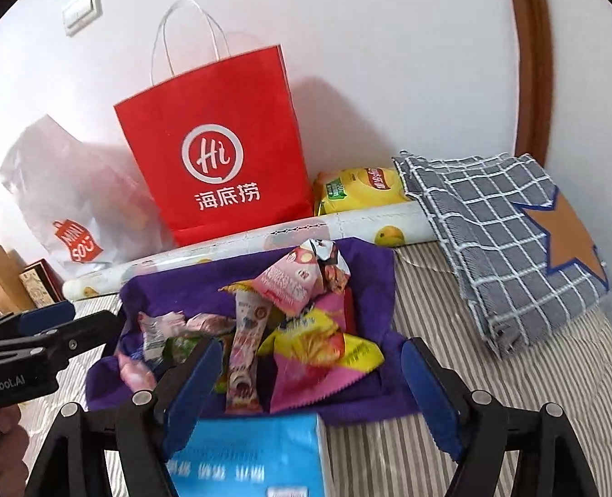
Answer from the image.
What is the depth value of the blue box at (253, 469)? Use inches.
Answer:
About 5 in from the camera.
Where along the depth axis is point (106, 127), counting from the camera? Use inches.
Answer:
Depth: 16 in.
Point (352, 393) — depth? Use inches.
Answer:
It's roughly 8 in from the lens.
